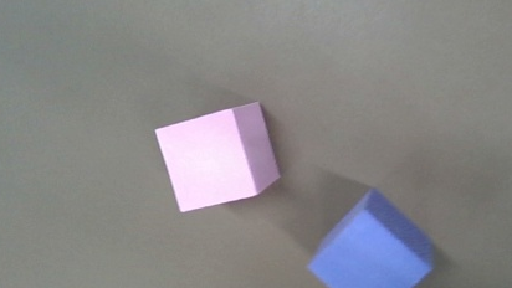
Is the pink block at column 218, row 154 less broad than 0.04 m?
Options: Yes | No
No

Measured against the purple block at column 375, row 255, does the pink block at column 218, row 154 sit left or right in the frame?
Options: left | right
left

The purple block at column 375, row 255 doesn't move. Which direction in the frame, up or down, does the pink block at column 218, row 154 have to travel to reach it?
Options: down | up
down

